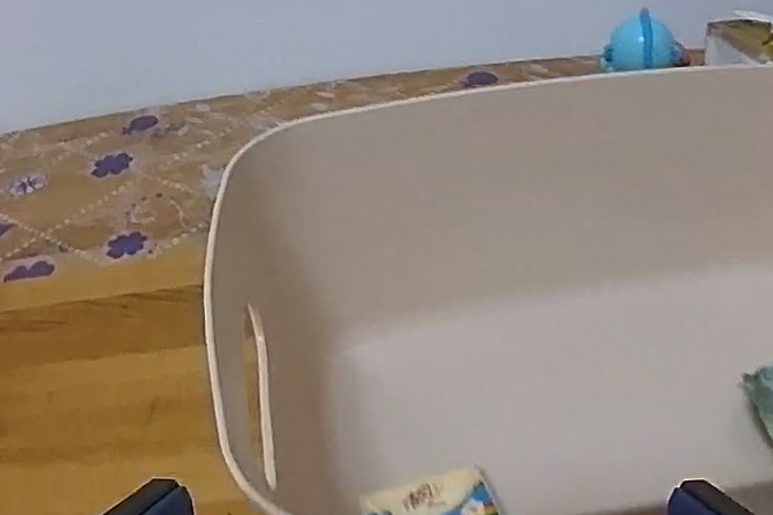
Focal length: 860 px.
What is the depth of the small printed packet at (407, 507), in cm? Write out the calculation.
Physical size ≈ 4.8 cm
Opposite edges: (361, 514), (495, 495)
Size in the image = √((495 − 361)² + (514 − 495)²) = 135 px
Distance from the camera = focal length × physical size / size in the image = 860 × 4.8 / 135 = 30.6 cm
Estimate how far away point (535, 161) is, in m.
0.36
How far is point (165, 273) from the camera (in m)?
0.45
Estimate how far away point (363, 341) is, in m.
0.39
